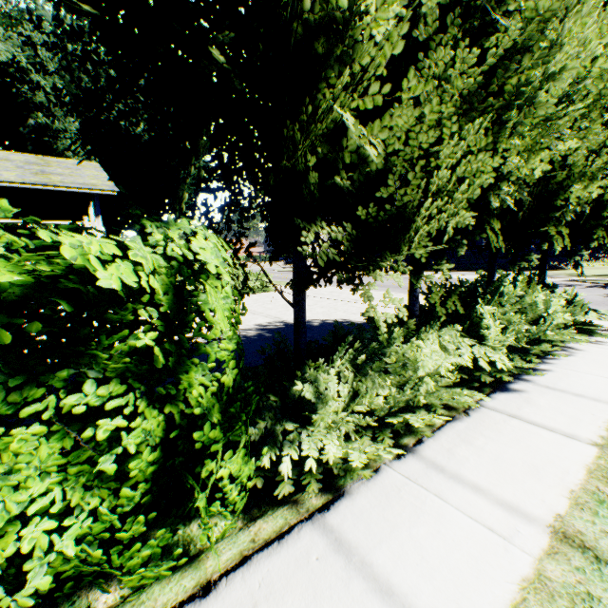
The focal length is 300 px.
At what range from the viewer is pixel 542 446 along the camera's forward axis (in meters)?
3.03

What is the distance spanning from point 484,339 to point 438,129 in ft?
11.1

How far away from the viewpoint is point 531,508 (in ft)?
7.56

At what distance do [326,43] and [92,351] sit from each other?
2392 millimetres

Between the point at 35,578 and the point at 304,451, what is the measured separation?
166cm

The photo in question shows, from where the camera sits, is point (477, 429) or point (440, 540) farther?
point (477, 429)

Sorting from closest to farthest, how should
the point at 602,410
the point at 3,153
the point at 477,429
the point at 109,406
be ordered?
the point at 109,406
the point at 477,429
the point at 602,410
the point at 3,153

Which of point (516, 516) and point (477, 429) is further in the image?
point (477, 429)

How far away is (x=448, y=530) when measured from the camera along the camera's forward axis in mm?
2146

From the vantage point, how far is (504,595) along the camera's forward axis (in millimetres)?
1736

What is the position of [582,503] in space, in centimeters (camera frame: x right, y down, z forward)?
(214, 153, 233)

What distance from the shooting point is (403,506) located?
2.36 metres

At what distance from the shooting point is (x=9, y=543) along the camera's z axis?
1.35 m

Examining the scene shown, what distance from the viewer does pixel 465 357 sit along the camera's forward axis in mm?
4121

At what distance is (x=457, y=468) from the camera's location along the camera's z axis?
275cm

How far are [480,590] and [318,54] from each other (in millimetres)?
3579

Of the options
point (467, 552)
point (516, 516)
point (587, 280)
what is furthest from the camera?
point (587, 280)

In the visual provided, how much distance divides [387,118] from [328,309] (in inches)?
372

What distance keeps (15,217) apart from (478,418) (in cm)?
2231

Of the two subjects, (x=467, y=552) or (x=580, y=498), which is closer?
(x=467, y=552)

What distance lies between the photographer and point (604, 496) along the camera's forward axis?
7.83 ft

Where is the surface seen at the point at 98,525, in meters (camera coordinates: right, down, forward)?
(-1.02, 1.10, 1.51)

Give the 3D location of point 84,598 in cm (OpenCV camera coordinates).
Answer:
(-136, 182, 188)
